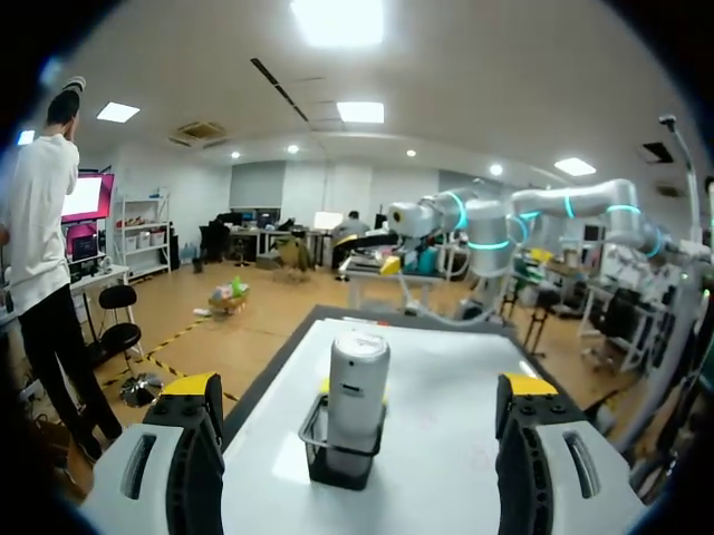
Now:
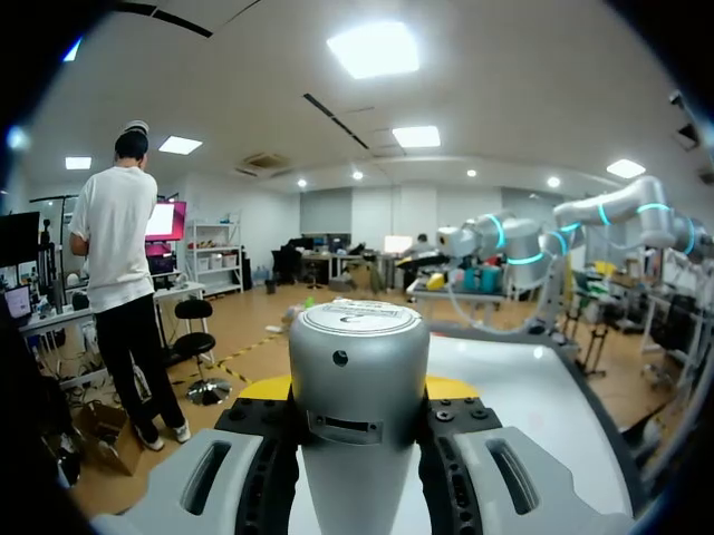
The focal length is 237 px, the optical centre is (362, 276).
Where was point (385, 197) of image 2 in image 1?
[319, 172]
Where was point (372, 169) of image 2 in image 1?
[308, 143]
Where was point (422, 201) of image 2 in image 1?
[356, 178]
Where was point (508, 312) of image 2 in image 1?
[440, 292]
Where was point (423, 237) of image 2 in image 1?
[354, 214]
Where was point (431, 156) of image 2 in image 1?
[371, 133]
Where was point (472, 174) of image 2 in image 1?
[412, 154]
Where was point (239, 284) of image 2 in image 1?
[166, 264]
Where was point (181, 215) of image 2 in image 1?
[107, 190]
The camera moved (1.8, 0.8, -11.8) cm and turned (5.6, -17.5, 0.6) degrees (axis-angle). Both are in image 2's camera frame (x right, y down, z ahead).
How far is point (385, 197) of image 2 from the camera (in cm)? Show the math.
Match in image 1: (319, 172)
Lens distortion: too large to triangulate
Depth ≈ 502.1 cm
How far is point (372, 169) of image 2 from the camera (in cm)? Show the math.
Match in image 1: (308, 143)
Lens distortion: too large to triangulate
Depth ≈ 429.6 cm
